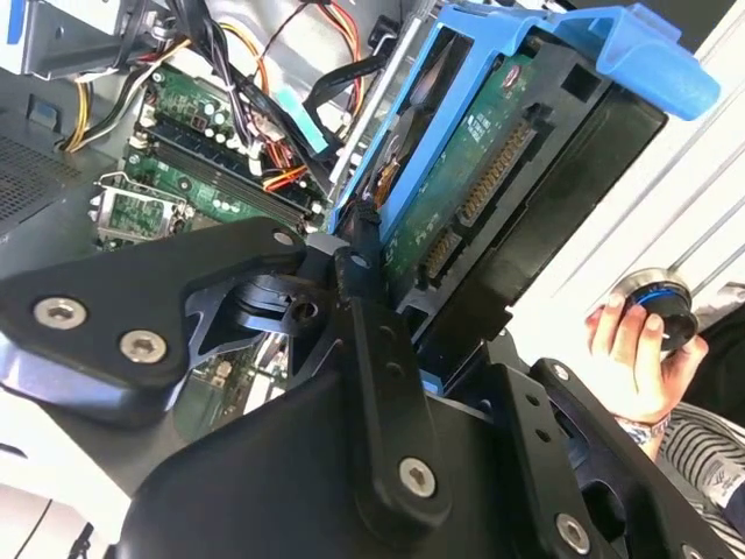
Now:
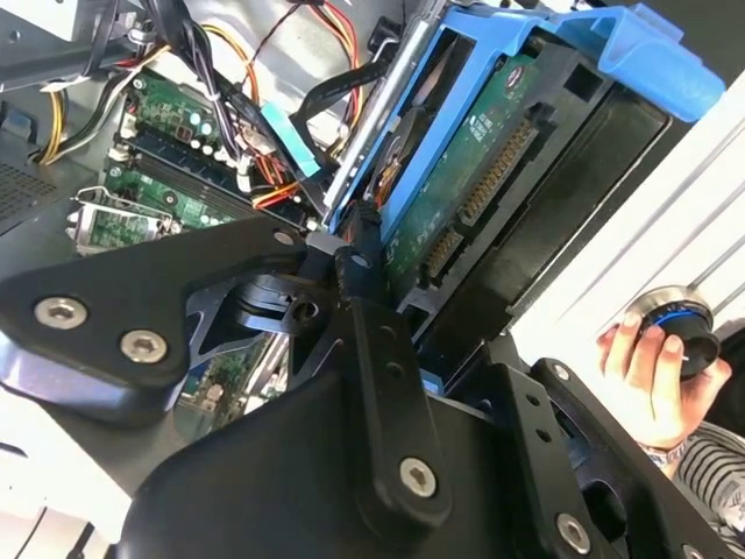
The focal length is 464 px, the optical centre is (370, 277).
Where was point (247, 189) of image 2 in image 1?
[258, 172]
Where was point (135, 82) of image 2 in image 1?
[154, 75]
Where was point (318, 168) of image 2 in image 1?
[326, 145]
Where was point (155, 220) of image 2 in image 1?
[170, 204]
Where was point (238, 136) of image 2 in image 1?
[250, 124]
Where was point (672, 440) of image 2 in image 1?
[655, 415]
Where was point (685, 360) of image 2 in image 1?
[665, 337]
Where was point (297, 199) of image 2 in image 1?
[303, 184]
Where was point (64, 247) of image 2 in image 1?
[85, 230]
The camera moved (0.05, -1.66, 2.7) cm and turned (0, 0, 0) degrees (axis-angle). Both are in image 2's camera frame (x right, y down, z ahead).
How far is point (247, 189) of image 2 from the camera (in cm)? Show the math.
Match in image 1: (258, 172)
Lens distortion: small
Without the rotation = (258, 172) rotated by (0, 0, 0) degrees = (258, 172)
Disparity in y = 172 - 189 = -17 px
Pixels from centre = 172 - 277 = -105 px
Depth = (focal length * move down - pixels from centre * move ahead) / disparity = (464 * (-1.66) - (-105) * 2.7) / (-17) = (-770.24 - (-283.5)) / (-17) = -486.74 / (-17) = 28.6 cm
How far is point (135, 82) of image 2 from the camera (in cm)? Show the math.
Match in image 1: (154, 75)
Lens distortion: small
Without the rotation = (154, 75) rotated by (0, 0, 0) degrees = (154, 75)
Disparity in x = 154 - 135 = 19 px
Pixels from centre = 154 - 370 = -216 px
Depth = (focal length * move right - pixels from centre * move ahead) / disparity = (464 * 0.05 - (-216) * 2.7) / 19 = (23.2 - (-583.2)) / 19 = 606.4 / 19 = 31.9 cm
